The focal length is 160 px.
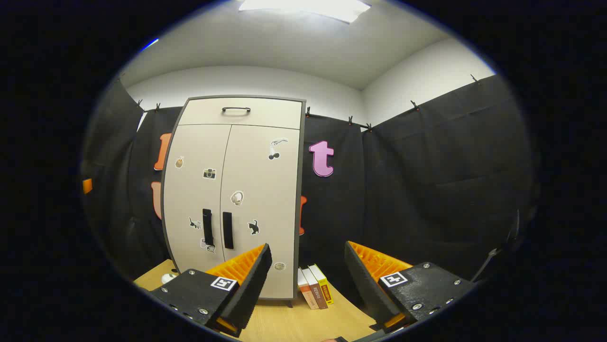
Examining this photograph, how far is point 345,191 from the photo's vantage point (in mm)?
1121

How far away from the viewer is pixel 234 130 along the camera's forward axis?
0.505m

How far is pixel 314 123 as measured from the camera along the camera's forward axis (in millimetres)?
1167

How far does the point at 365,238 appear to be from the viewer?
3.436ft

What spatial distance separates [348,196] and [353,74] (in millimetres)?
2223

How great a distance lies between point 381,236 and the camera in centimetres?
93.1

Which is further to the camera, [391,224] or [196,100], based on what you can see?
[391,224]

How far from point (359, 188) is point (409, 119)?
732mm

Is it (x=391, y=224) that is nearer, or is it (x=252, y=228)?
(x=252, y=228)

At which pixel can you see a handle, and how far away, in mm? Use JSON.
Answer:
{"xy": [236, 109], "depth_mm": 521}

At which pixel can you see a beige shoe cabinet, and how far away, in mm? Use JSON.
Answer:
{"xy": [237, 190], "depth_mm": 476}

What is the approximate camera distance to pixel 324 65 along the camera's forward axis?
174.3 cm

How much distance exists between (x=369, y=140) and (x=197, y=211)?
1357mm

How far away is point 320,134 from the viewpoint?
1163mm

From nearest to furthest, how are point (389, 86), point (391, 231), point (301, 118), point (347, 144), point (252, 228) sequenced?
point (252, 228) → point (301, 118) → point (391, 231) → point (347, 144) → point (389, 86)

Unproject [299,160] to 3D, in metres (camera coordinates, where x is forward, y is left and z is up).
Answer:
(0.545, 0.016, 0.058)

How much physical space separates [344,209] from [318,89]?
195.1cm

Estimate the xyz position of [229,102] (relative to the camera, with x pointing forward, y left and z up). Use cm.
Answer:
(52.2, 32.2, 35.0)

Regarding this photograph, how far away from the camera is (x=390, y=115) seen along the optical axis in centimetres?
156.1
